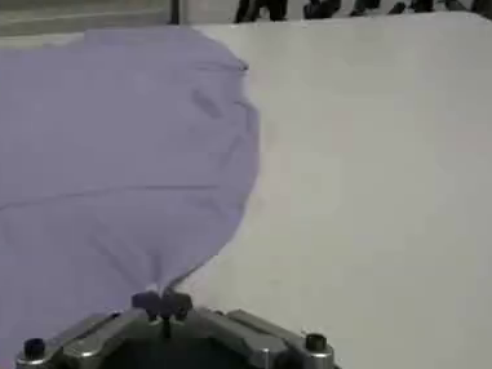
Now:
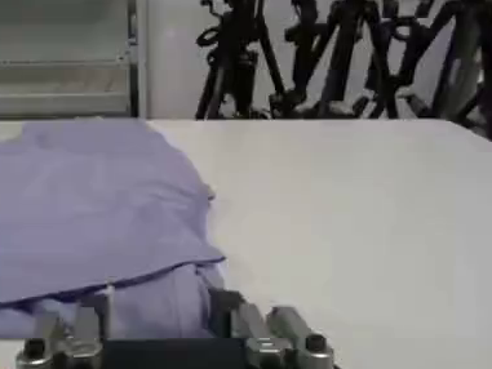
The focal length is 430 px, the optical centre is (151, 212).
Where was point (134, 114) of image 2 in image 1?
[177, 24]
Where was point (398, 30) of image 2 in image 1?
out of view
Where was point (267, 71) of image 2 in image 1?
out of view
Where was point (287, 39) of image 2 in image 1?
out of view
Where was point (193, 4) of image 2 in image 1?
out of view
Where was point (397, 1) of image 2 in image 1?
out of view
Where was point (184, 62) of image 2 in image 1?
out of view
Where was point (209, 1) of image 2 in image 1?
out of view
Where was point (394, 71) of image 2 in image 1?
out of view
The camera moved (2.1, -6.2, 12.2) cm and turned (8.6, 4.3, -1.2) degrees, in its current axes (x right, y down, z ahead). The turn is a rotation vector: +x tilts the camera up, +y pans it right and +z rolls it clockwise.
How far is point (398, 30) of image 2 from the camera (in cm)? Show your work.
Match in image 1: out of view, so can't triangulate
Depth ≈ 113.2 cm
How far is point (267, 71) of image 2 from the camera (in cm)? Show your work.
Match in image 1: out of view, so can't triangulate
Depth ≈ 112.9 cm
